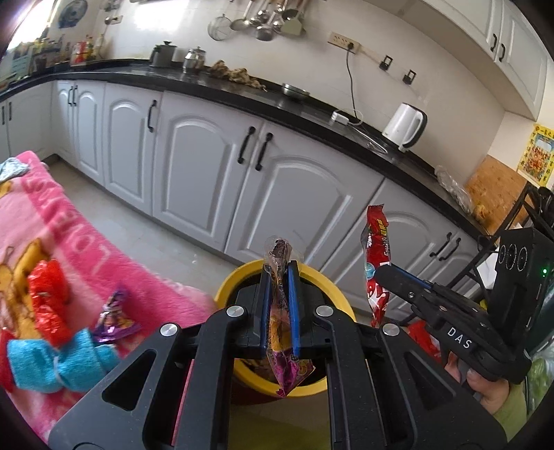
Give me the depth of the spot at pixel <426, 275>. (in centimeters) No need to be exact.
74
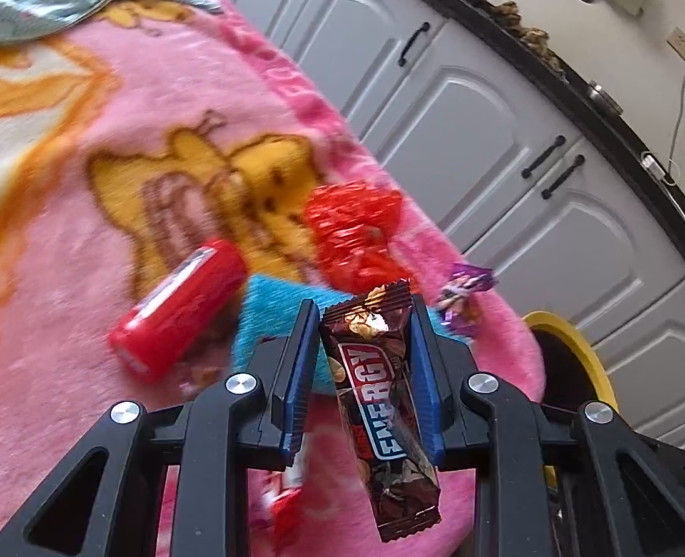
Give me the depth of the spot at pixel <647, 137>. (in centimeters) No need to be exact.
91
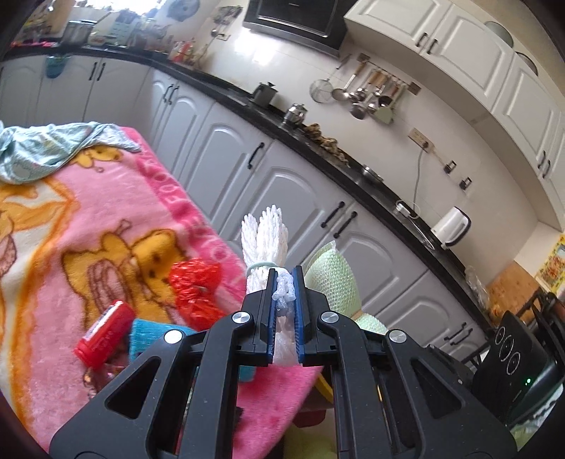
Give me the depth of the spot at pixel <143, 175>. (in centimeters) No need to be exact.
41
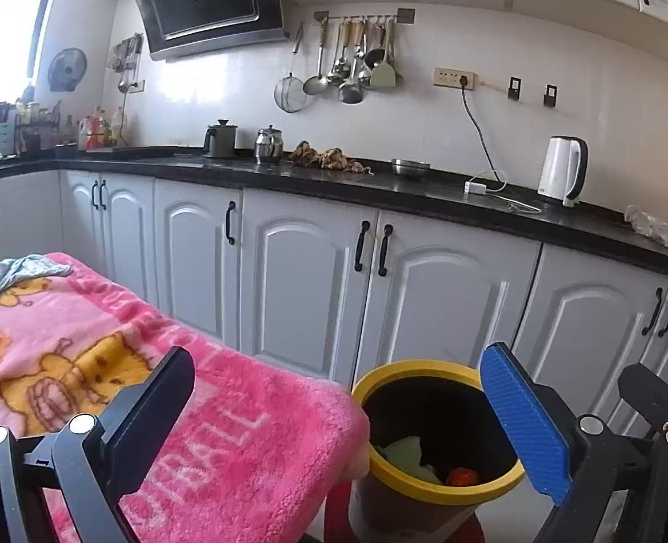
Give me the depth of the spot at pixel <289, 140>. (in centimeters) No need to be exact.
146
